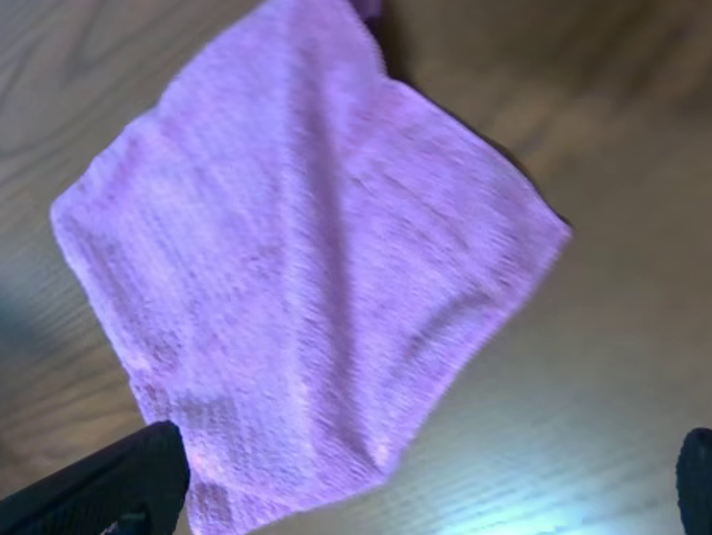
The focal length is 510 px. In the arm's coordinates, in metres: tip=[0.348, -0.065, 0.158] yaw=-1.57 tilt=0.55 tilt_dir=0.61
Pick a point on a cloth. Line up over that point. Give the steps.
Cloth: pixel (311, 242)
Going straight down, the gripper lands at: (539, 354)
Error right in the picture ~ -0.126 m
Error up in the picture ~ 0.058 m
Picture right, in the arm's axes = (cos(yaw), sin(yaw)) = (cos(-1.57), sin(-1.57)) = (0.001, -1.000)
Picture up, in the arm's axes = (-sin(yaw), cos(yaw)) = (1.000, 0.001)
Move = error right * picture right + error up * picture up = -0.126 * (0.001, -1.000) + 0.058 * (1.000, 0.001) = (0.058, 0.126) m
Target = tip + move = (0.348, -0.065) + (0.058, 0.126) = (0.406, 0.061) m
Length of the move = sqrt(0.058**2 + 0.126**2) = 0.139 m
Lined up to begin with (within 0.02 m)? 0.139 >= 0.02, so no
